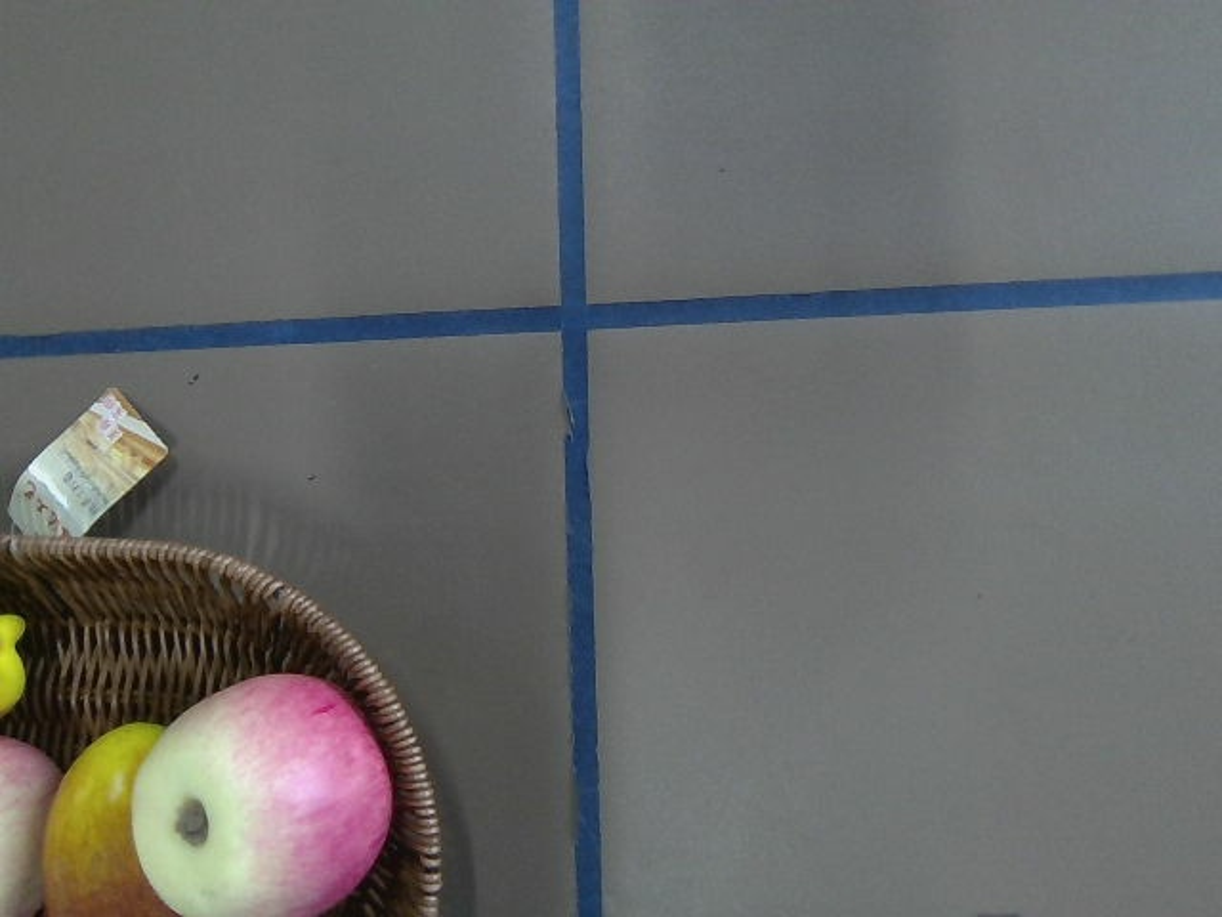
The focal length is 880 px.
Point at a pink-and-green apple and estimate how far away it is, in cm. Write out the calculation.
Position in the image: (264, 797)
Edges: (134, 795), (392, 795)
Apparent span = 392 - 134 = 258 px
Actual span ~ 8.1 cm
Distance = focal length * actual span / apparent span = 880 * 8.1 / 258 = 27.6 cm
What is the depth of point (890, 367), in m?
0.33
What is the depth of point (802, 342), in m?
0.34
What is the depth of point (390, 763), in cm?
30.8
